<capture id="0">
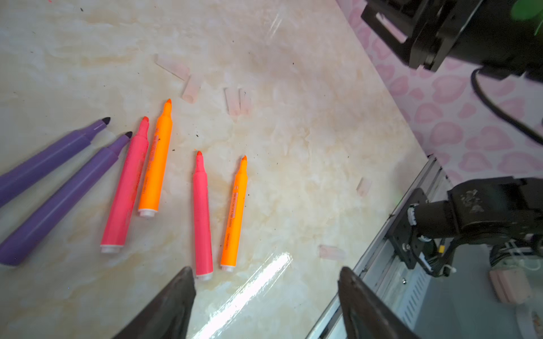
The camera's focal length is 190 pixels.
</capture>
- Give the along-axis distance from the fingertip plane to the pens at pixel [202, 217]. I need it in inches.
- It's 3.5 in.
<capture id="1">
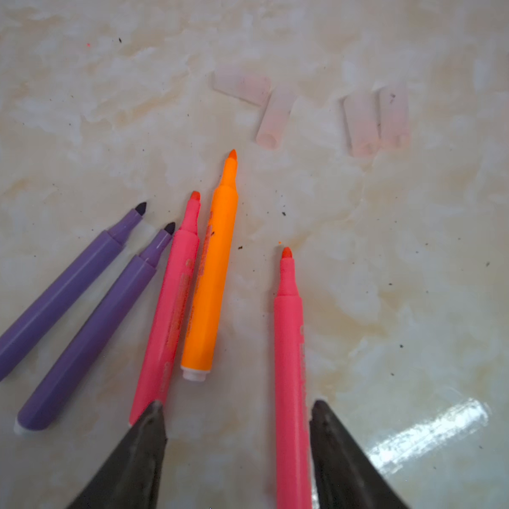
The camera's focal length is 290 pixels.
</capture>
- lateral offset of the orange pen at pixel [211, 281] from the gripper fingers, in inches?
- It comes to 0.4 in left.
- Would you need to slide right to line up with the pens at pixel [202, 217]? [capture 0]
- nope
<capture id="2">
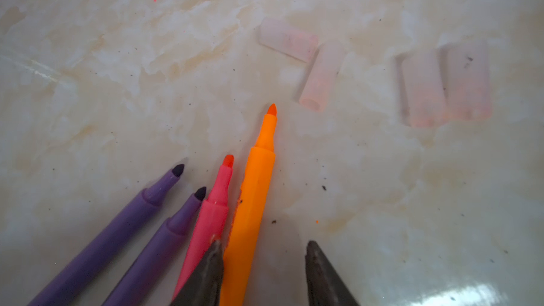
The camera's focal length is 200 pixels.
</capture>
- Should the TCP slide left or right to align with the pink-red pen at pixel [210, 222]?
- Left for the pink-red pen at pixel [210, 222].
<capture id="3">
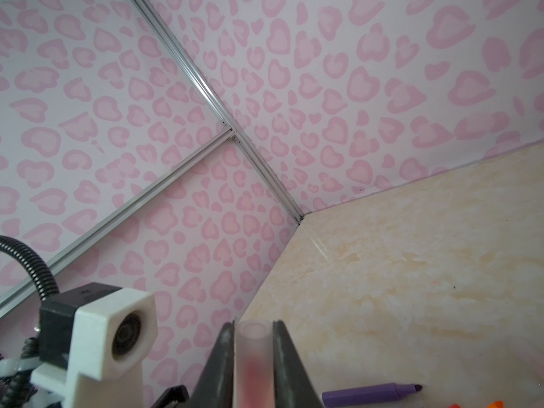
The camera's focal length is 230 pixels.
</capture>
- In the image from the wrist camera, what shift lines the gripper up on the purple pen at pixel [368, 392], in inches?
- I'd say 5.5 in right and 8.6 in down.
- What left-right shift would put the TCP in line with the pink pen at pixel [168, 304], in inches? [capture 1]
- I'd say 1.3 in left.
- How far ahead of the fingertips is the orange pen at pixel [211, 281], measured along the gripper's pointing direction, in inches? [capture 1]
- About 2.6 in.
